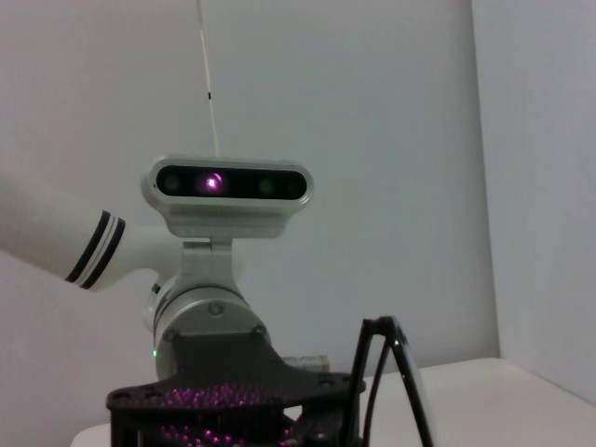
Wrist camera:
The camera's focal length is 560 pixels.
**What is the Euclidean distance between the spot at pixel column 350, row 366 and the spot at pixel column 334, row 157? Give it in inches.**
12.1 in

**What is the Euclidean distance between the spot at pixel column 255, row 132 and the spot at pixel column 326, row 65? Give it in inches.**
5.3 in

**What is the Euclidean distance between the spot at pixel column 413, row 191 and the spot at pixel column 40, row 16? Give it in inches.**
21.0 in

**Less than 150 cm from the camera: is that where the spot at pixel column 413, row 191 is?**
yes

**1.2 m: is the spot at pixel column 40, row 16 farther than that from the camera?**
no

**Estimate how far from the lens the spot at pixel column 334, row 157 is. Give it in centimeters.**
78.8 cm

